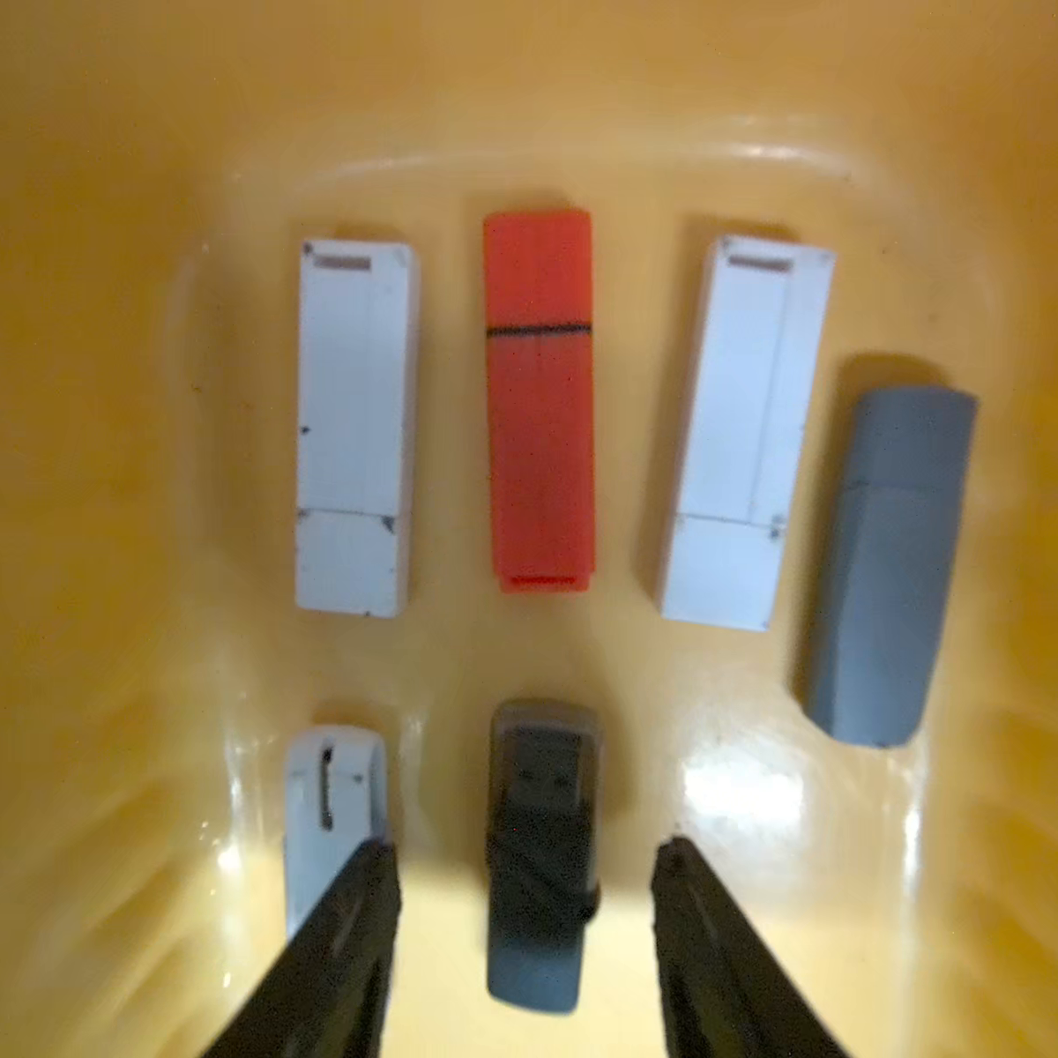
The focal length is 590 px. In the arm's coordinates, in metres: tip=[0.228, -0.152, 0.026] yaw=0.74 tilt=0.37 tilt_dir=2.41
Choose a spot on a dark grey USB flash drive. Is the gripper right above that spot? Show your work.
Dark grey USB flash drive: pixel (541, 850)
Going straight down, the gripper lands at: (540, 847)
Gap right in the image ≈ 0.001 m
Gap up in the image ≈ -0.001 m
Image right, in the arm's axes = (cos(yaw), sin(yaw)) = (cos(0.74), sin(0.74)) = (0.738, 0.674)
Image up, in the arm's axes = (-sin(yaw), cos(yaw)) = (-0.674, 0.738)
Move = gap right * image right + gap up * image up = 0.001 * (0.738, 0.674) + (-0.001) * (-0.674, 0.738) = (0.001, 0.000) m
Target = tip + move = (0.228, -0.152) + (0.001, 0.000) = (0.229, -0.152) m
Length of the move = sqrt(0.001^2 + 0.000^2) = 0.001 m
Lined up (within 0.02 m)? 0.001 < 0.02, so yes
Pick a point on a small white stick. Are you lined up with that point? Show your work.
Small white stick: pixel (327, 796)
Going straight down, the gripper lands at: (540, 847)
Gap right in the image ≈ -0.038 m
Gap up in the image ≈ 0.006 m
Image right, in the arm's axes = (cos(yaw), sin(yaw)) = (cos(0.74), sin(0.74)) = (0.738, 0.674)
Image up, in the arm's axes = (-sin(yaw), cos(yaw)) = (-0.674, 0.738)
Move = gap right * image right + gap up * image up = -0.038 * (0.738, 0.674) + 0.006 * (-0.674, 0.738) = (-0.032, -0.021) m
Target = tip + move = (0.228, -0.152) + (-0.032, -0.021) = (0.196, -0.173) m
Length of the move = sqrt((-0.032)^2 + (-0.021)^2) = 0.038 m
Lined up (within 0.02 m)? 0.038 >= 0.02, so no
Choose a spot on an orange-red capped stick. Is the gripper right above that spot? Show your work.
Orange-red capped stick: pixel (541, 404)
Going straight down, the gripper lands at: (540, 847)
Gap right in the image ≈ 0.000 m
Gap up in the image ≈ 0.069 m
Image right, in the arm's axes = (cos(yaw), sin(yaw)) = (cos(0.74), sin(0.74)) = (0.738, 0.674)
Image up, in the arm's axes = (-sin(yaw), cos(yaw)) = (-0.674, 0.738)
Move = gap right * image right + gap up * image up = 0.000 * (0.738, 0.674) + 0.069 * (-0.674, 0.738) = (-0.047, 0.051) m
Target = tip + move = (0.228, -0.152) + (-0.047, 0.051) = (0.181, -0.101) m
Length of the move = sqrt((-0.047)^2 + 0.051^2) = 0.069 m
Lined up (within 0.02 m)? 0.069 >= 0.02, so no
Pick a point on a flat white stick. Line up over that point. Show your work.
Flat white stick: pixel (358, 430)
Going straight down, the gripper lands at: (540, 847)
Gap right in the image ≈ -0.028 m
Gap up in the image ≈ 0.065 m
Image right, in the arm's axes = (cos(yaw), sin(yaw)) = (cos(0.74), sin(0.74)) = (0.738, 0.674)
Image up, in the arm's axes = (-sin(yaw), cos(yaw)) = (-0.674, 0.738)
Move = gap right * image right + gap up * image up = -0.028 * (0.738, 0.674) + 0.065 * (-0.674, 0.738) = (-0.064, 0.029) m
Target = tip + move = (0.228, -0.152) + (-0.064, 0.029) = (0.164, -0.123) m
Length of the move = sqrt((-0.064)^2 + 0.029^2) = 0.070 m
Lined up before moving (within 0.02 m)? 0.070 >= 0.02, so no
